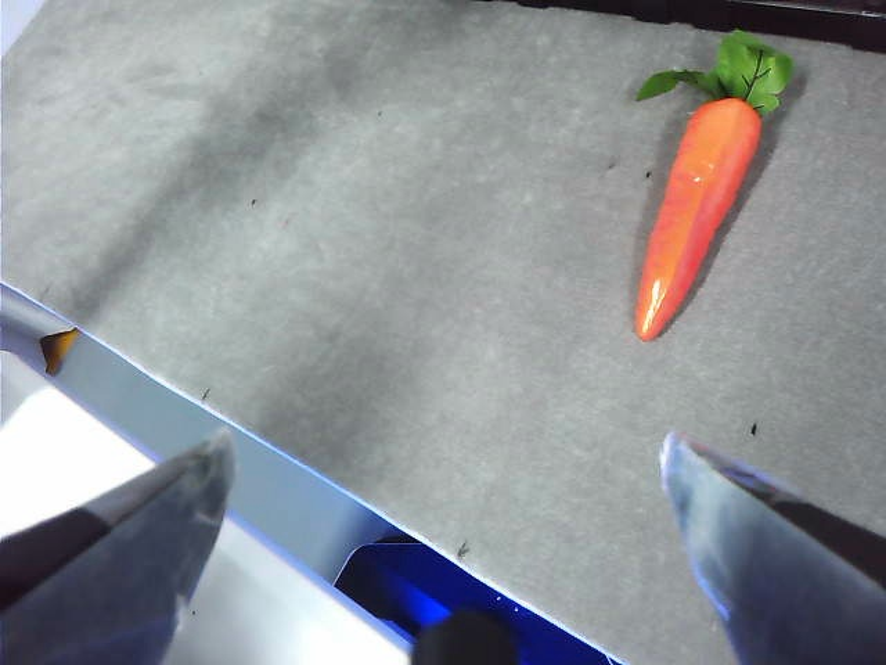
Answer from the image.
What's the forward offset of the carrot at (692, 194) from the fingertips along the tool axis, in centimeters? 22.6cm
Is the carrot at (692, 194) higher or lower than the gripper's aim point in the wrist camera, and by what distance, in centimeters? 1.9cm up
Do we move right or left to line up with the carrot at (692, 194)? Right
